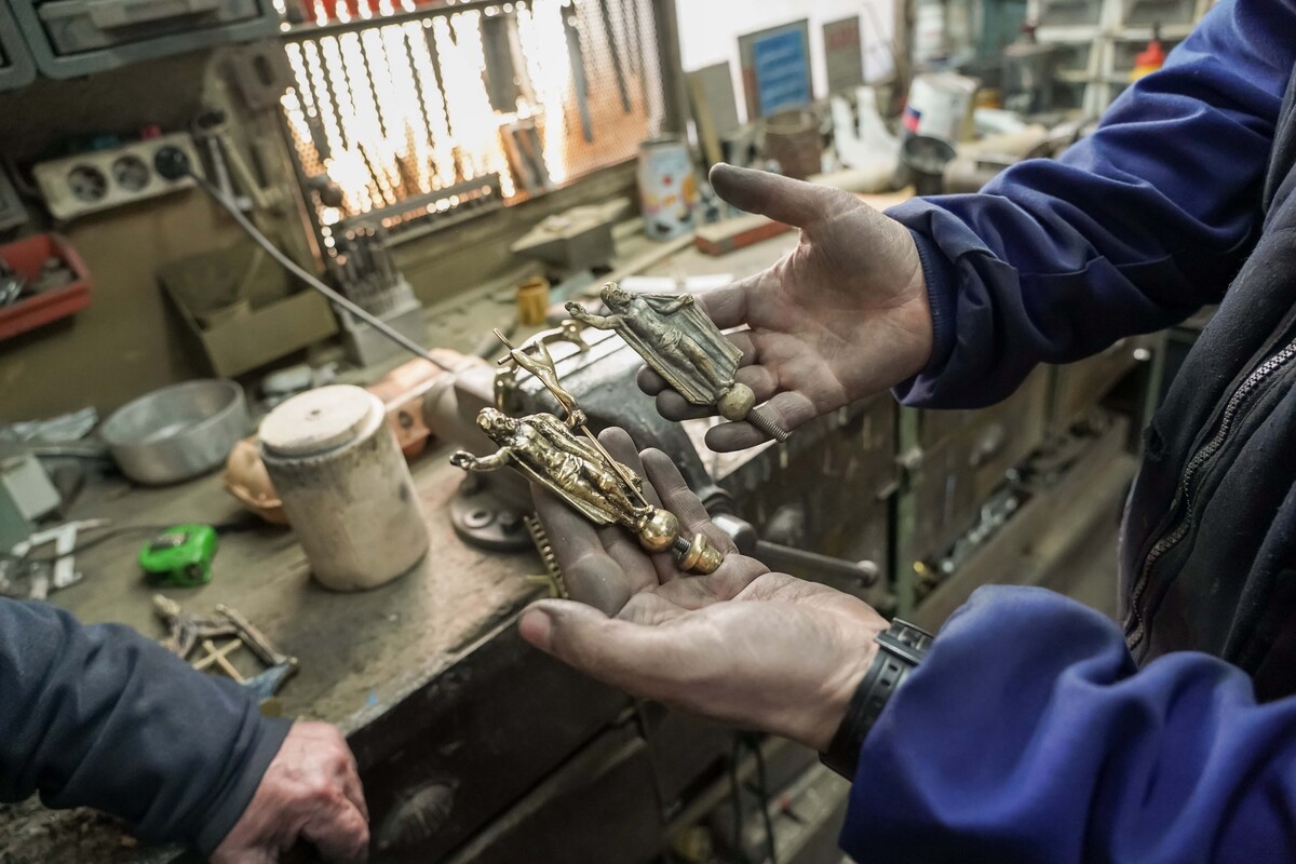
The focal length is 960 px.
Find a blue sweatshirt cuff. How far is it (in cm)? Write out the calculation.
Position in the image: (242, 783)
Endpoints: (202, 852), (280, 718)
Span in the image = sqrt((280 - 202)^2 + (852 - 718)^2) = 155 px
True span: about 9.0 cm
Depth = focal length * true span / span in the image = 960 * 9.0 / 155 = 55.7 cm
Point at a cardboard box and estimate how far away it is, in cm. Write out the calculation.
Position in the image: (245, 307)
Endpoints: (158, 277), (329, 336)
Span in the image = sqrt((329 - 158)^2 + (336 - 277)^2) = 181 px
True span: about 19.2 cm
Depth = focal length * true span / span in the image = 960 * 19.2 / 181 = 101.8 cm
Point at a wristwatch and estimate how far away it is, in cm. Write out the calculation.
Position in the image: (876, 692)
Endpoints: (832, 768), (914, 625)
Span in the image = sqrt((914 - 832)^2 + (768 - 625)^2) = 165 px
True span: about 7.6 cm
Depth = focal length * true span / span in the image = 960 * 7.6 / 165 = 44.2 cm
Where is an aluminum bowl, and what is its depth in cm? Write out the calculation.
Position in the image: (176, 432)
Endpoints: (111, 453), (246, 407)
Span in the image = sqrt((246 - 111)^2 + (453 - 407)^2) = 143 px
True span: about 13.6 cm
Depth = focal length * true span / span in the image = 960 * 13.6 / 143 = 91.3 cm
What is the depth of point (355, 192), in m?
1.119
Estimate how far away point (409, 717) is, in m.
0.636
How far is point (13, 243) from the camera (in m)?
0.886
